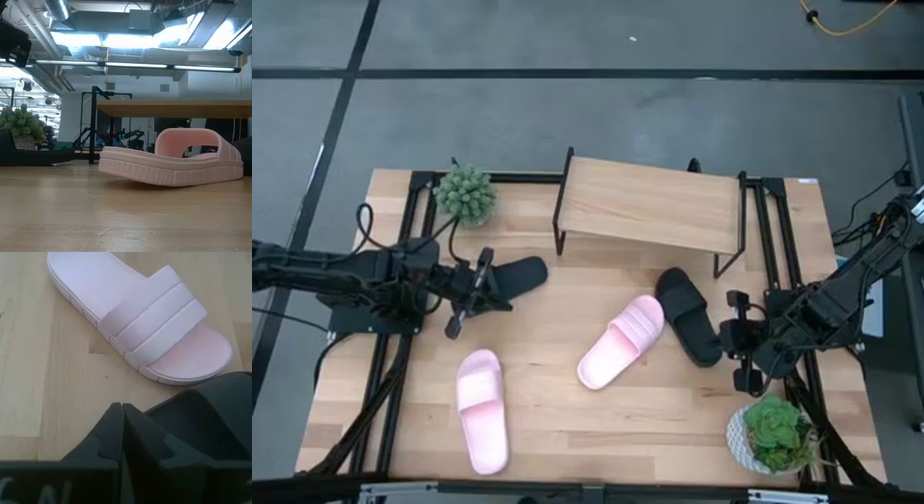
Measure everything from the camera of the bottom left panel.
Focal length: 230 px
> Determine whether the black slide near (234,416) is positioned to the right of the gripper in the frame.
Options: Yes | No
Yes
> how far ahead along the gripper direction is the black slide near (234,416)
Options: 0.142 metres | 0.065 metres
0.065 metres
